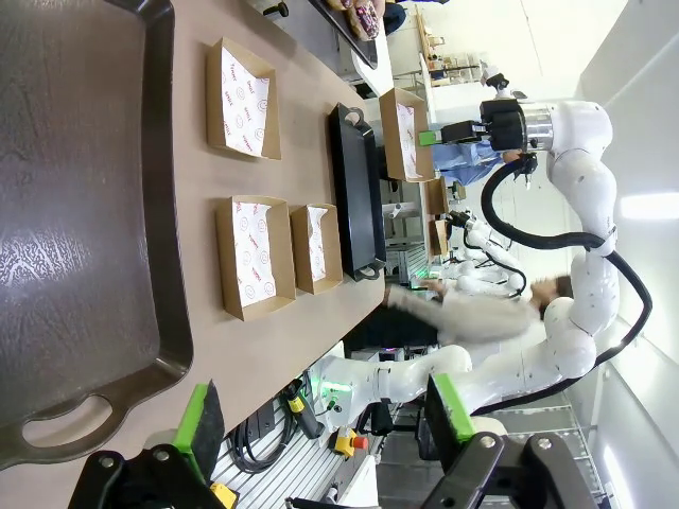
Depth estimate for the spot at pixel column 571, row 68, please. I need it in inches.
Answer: Estimated at 134.3 in.
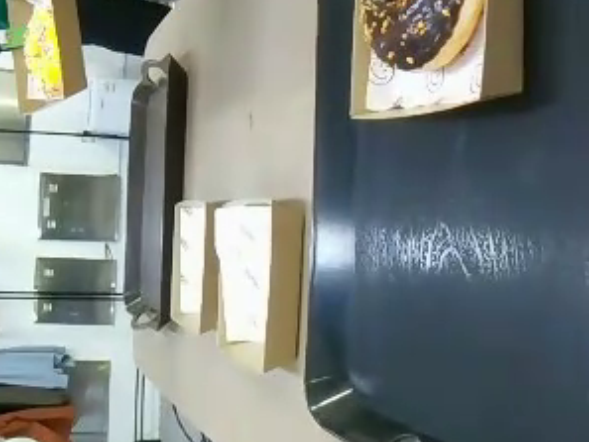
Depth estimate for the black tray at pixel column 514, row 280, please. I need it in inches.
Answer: Estimated at 13.4 in.
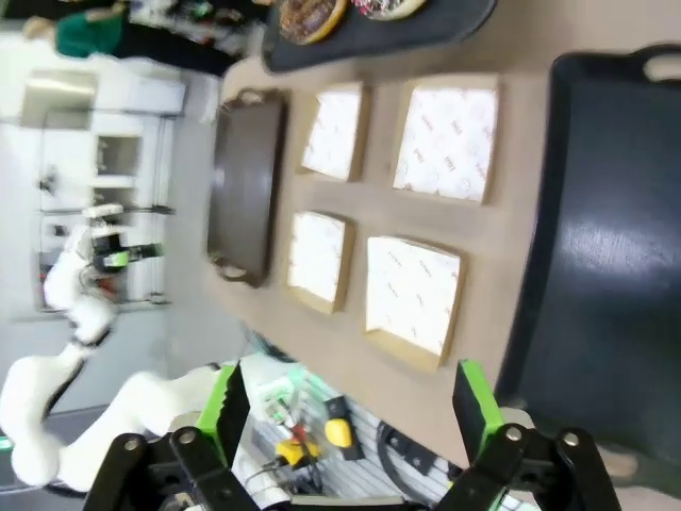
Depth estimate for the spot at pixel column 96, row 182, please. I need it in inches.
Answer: Estimated at 120.9 in.
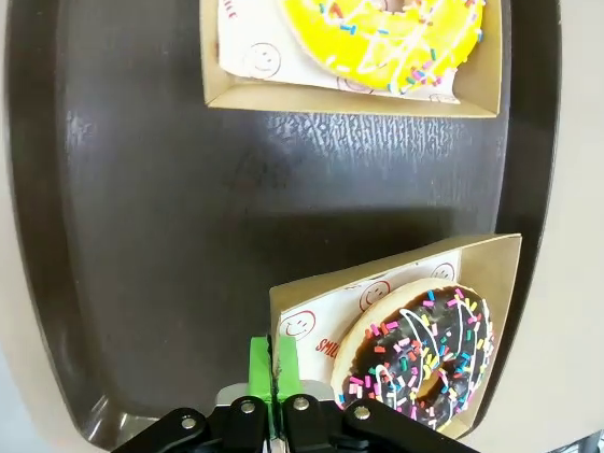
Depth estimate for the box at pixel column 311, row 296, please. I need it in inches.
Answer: Estimated at 5.6 in.
